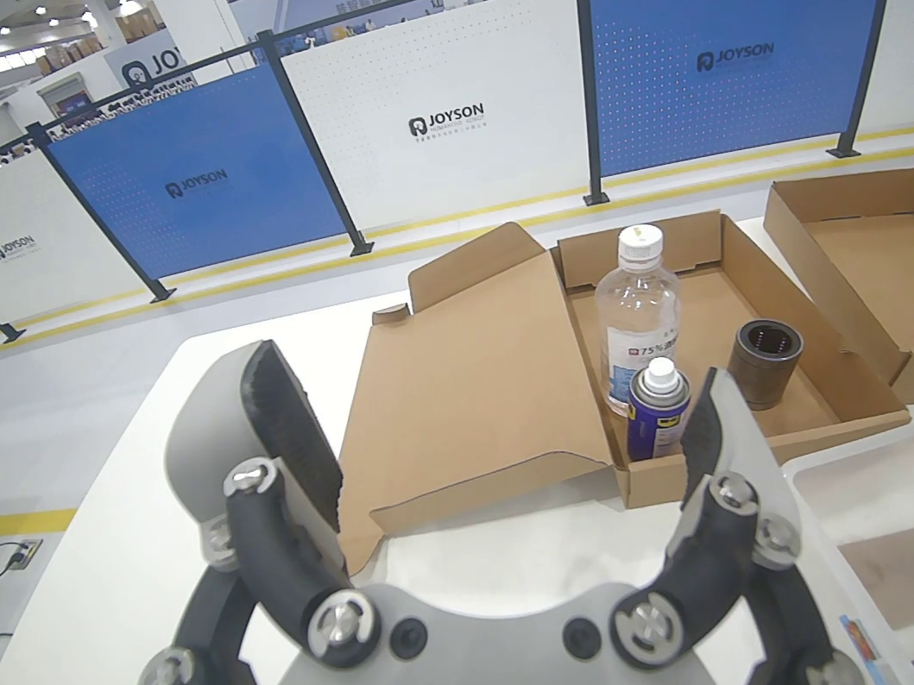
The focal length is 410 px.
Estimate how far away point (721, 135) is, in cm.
224.4
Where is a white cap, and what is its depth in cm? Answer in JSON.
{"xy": [640, 245], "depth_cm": 28.3}
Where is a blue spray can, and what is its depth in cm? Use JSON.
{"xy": [657, 406], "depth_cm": 29.6}
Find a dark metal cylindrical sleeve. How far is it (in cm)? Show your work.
Pixel: (766, 361)
Edges: (732, 350), (790, 376)
Size in the image = sqrt((790 - 732)**2 + (376 - 350)**2) = 64 px
Physical size ~ 5.0 cm
Depth = focal length * physical size / size in the image = 410 * 5.0 / 64 = 32.0 cm
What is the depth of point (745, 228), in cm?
57.9
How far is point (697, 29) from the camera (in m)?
1.892
